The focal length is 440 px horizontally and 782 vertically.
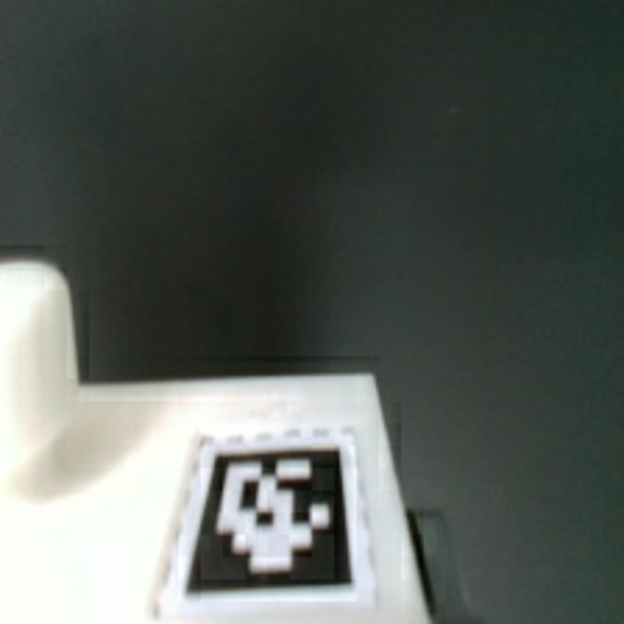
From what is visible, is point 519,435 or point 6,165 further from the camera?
point 519,435

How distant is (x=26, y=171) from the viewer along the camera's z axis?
122 millimetres

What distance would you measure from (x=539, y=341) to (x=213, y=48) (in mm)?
109

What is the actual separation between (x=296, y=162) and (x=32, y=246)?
76 millimetres

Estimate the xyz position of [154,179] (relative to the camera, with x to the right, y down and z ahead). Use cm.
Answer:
(-4.5, -2.0, 12.4)

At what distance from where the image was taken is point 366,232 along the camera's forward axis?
12.9 cm

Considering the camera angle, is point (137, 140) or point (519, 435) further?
point (519, 435)

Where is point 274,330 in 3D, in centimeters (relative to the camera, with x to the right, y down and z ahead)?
(-1.3, 0.4, 13.3)

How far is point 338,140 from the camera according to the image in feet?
0.41

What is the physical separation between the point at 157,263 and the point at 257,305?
0.03 m

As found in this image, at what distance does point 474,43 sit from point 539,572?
103mm

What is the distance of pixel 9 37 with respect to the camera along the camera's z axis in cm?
11.6

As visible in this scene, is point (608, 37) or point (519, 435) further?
point (519, 435)

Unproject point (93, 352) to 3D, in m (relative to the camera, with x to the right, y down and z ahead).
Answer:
(-0.067, 0.008, 0.132)

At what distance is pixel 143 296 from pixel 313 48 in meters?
0.06

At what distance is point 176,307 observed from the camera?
13.1cm

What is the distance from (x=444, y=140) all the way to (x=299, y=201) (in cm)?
4.2

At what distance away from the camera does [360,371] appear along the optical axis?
13.7cm

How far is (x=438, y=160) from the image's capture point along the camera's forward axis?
0.13 m

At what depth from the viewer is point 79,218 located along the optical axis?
0.12 metres

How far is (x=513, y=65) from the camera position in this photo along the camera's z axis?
0.12m
